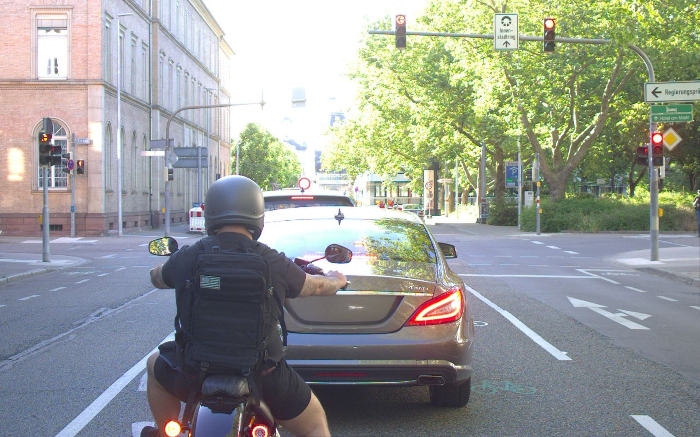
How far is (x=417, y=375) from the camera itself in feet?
25.8

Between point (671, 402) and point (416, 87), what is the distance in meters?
66.5

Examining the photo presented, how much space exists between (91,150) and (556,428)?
41691 millimetres

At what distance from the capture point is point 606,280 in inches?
945

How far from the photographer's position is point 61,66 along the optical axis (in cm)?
4863

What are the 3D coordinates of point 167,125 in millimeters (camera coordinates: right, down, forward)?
(-8766, -4308, 60721)

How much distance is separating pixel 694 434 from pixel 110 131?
138 feet

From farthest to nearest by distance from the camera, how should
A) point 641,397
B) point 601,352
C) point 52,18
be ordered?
1. point 52,18
2. point 601,352
3. point 641,397

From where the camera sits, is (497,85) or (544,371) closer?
(544,371)

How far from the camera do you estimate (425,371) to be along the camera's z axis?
7867mm

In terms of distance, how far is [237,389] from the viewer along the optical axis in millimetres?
4878

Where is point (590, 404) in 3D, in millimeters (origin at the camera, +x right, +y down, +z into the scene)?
(1818, 1418, 9355)

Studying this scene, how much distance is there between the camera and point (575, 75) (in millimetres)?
50065

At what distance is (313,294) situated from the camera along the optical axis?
5.32 meters

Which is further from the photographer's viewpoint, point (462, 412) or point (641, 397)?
point (641, 397)

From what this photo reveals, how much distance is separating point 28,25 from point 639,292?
33510 millimetres

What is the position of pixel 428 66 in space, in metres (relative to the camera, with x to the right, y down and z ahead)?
(4.58, -8.33, 71.01)

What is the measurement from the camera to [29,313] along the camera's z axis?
17.0 meters

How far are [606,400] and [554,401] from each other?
0.42 metres

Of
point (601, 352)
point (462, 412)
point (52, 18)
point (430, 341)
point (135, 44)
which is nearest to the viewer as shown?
point (430, 341)

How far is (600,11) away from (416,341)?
42.7 m

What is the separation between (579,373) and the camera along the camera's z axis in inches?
435

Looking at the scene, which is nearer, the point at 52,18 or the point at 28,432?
the point at 28,432
